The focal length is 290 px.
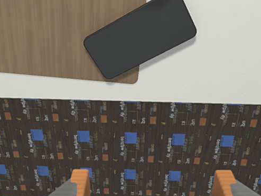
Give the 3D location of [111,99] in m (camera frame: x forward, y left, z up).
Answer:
(0.457, 0.029, -0.002)

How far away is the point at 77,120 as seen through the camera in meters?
1.251

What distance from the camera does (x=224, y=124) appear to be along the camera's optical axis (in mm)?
1238

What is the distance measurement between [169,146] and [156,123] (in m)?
0.133

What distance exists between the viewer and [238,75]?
432mm

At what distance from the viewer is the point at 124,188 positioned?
1.425m

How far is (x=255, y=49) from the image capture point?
1.354 ft

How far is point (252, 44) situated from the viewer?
41.0 cm

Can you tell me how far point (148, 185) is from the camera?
1412 millimetres

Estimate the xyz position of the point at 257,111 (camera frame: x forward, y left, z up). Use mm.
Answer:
(1203, -516, -54)

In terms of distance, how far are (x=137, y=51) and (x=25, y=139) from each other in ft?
3.448

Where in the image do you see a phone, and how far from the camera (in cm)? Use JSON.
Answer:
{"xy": [141, 34], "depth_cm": 39.8}

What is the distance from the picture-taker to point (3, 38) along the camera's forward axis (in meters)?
0.415

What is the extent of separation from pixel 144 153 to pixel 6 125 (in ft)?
2.040

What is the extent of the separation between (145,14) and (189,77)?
0.379 feet
